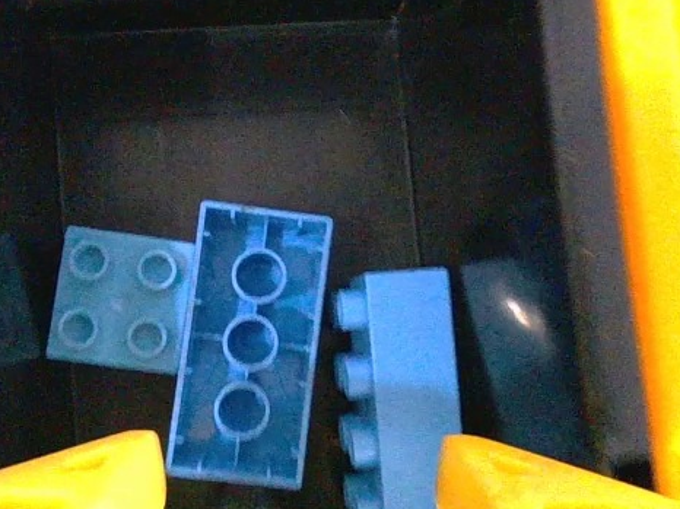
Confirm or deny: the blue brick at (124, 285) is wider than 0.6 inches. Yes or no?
Yes.

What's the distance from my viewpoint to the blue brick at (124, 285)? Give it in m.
About 0.135 meters.

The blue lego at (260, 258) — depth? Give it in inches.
About 5.4 inches.

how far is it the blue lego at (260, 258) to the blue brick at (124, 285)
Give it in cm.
About 3.3 centimeters.

